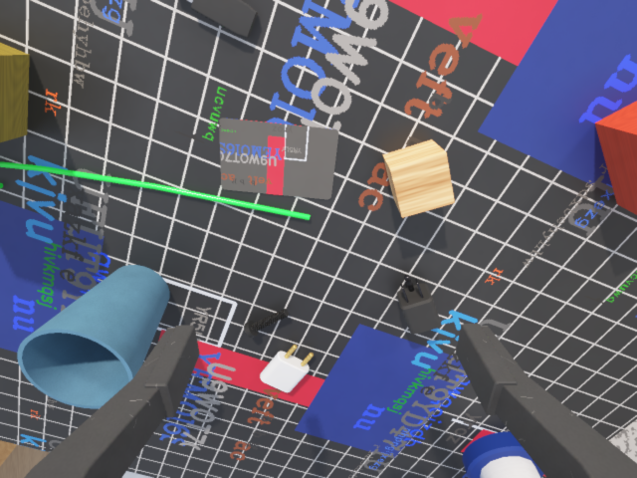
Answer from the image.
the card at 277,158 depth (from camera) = 26.7 centimeters
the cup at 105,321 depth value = 24.4 centimeters
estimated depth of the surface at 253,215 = 29.0 centimeters
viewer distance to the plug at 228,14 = 21.9 centimeters
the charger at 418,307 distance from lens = 29.6 centimeters
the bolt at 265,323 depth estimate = 32.9 centimeters
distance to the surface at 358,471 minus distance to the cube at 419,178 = 21.9 centimeters
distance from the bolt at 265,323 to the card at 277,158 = 15.1 centimeters
